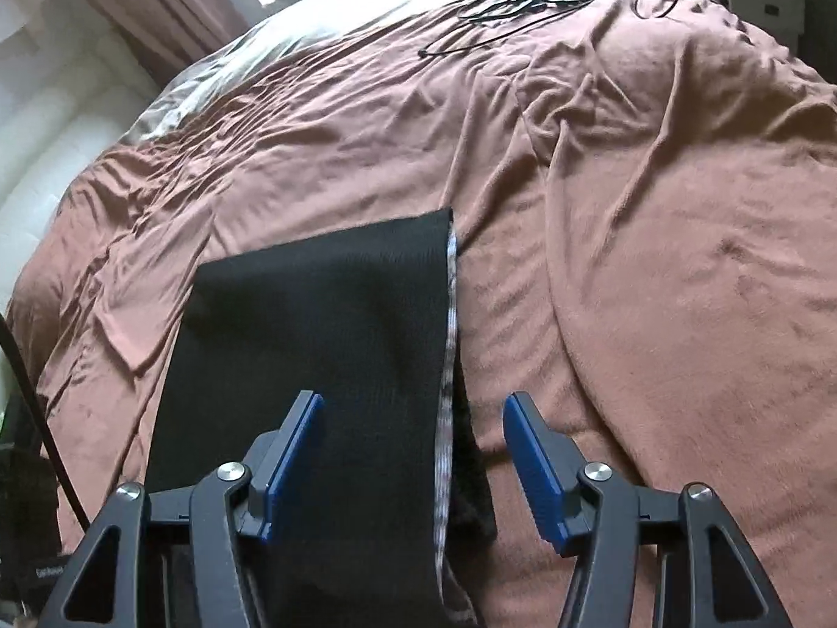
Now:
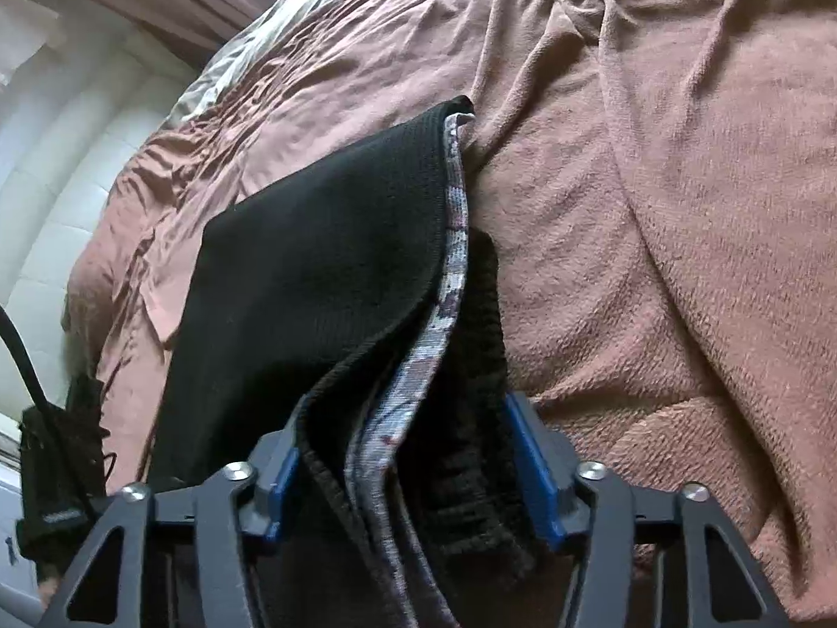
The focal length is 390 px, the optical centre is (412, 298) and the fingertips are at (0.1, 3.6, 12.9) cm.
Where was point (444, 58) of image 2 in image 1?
[419, 153]
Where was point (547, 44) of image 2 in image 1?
[508, 164]
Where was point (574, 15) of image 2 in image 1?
[534, 135]
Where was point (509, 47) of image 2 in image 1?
[476, 158]
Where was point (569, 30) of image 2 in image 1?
[527, 151]
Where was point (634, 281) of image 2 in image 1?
[552, 360]
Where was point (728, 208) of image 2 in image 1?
[622, 315]
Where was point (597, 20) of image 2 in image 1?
[552, 143]
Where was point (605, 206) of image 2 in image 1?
[537, 307]
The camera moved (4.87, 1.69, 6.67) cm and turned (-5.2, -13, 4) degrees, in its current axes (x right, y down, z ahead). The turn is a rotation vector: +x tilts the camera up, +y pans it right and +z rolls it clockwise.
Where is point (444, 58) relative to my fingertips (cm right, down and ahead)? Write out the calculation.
Match in image 1: (419, 153)
Lens distortion: too large to triangulate
Estimated depth ≈ 26.3 cm
Right of the camera ≈ 2.5 cm
Down from the camera ≈ -18.8 cm
Offset = (right, down, depth) − fingertips = (2.5, -18.8, 26.3) − (0.1, 3.6, 12.9) = (2.4, -22.4, 13.4) cm
Between the fingers? no
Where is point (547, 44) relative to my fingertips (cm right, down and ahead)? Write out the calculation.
Match in image 1: (508, 164)
Lens distortion: too large to triangulate
Estimated depth ≈ 19.6 cm
Right of the camera ≈ 8.5 cm
Down from the camera ≈ -16.0 cm
Offset = (right, down, depth) − fingertips = (8.5, -16.0, 19.6) − (0.1, 3.6, 12.9) = (8.4, -19.6, 6.7) cm
Between the fingers? no
